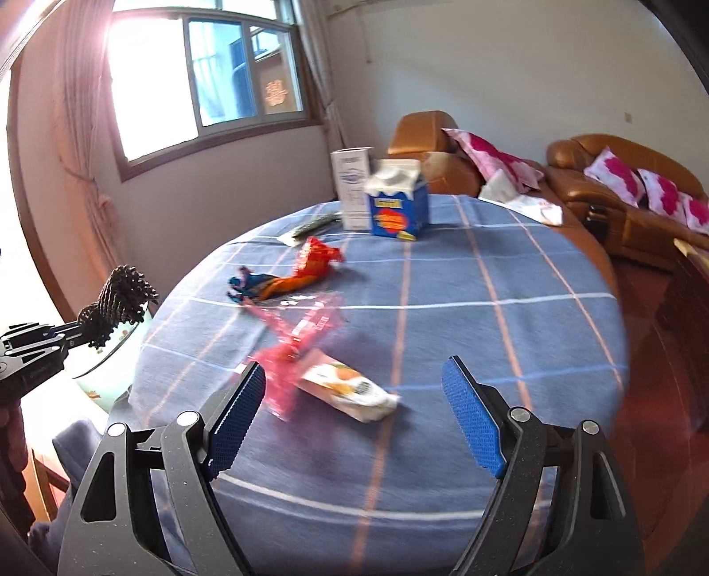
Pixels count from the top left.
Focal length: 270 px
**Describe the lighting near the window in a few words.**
Very bright, overexposed daylight

**The twisted red-orange wrapper located at column 306, row 270 is further than the crumpled pink wrapper located at column 297, row 349 by how much? Use a full sentence.**
The extra depth of the twisted red-orange wrapper located at column 306, row 270 over the crumpled pink wrapper located at column 297, row 349 is 4.4 in.

**Next, the distance between the white box located at column 352, row 192 and the spot at column 353, row 145. Use a full sentence.**
The real-world distance between the white box located at column 352, row 192 and the spot at column 353, row 145 is approximately 96.5 in.

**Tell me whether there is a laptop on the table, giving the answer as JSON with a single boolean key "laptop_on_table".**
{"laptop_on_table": false}

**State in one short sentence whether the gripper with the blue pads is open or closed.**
The gripper is open.

**For this image, is the spot located at column 309, row 227 less than 8 in away from the camera? True or false?**
false

**The white box located at column 352, row 192 — depth? Use a full sentence.**
The white box located at column 352, row 192 lies at roughly 15.9 in from the camera.

